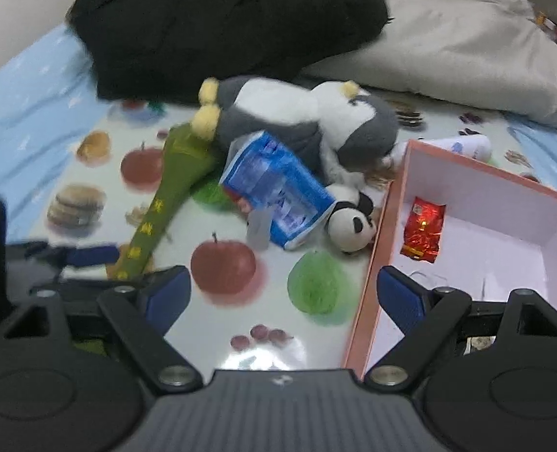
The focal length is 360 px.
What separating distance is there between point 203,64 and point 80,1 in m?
0.323

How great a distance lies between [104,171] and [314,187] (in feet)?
1.108

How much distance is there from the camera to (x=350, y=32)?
0.559m

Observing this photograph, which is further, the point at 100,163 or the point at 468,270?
the point at 100,163

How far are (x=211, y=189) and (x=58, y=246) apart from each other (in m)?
0.301

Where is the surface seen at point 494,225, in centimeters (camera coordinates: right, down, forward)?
(34.5, 0.7, 50.5)

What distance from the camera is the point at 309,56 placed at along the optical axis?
0.596m

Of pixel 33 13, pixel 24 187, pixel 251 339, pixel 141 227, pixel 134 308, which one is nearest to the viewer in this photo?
pixel 134 308

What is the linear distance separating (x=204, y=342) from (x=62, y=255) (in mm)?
201

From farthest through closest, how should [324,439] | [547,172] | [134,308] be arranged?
[547,172]
[134,308]
[324,439]

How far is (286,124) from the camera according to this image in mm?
491

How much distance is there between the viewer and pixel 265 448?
1.74 inches

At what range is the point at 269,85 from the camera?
0.524m

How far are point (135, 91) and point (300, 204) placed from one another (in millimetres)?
420

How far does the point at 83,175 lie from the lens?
519 millimetres

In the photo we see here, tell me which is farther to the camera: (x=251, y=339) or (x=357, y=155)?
(x=357, y=155)

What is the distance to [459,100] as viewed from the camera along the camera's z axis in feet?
2.211

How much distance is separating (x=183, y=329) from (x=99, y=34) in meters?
0.570

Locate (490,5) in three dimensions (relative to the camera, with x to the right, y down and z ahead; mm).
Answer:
(744, -746, 919)

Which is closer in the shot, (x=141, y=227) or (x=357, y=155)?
(x=141, y=227)

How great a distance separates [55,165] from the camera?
1.714ft

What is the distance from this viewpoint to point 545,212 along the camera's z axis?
446 millimetres

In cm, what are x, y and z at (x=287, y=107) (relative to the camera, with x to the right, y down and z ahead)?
(1.3, -17.1, 50.1)
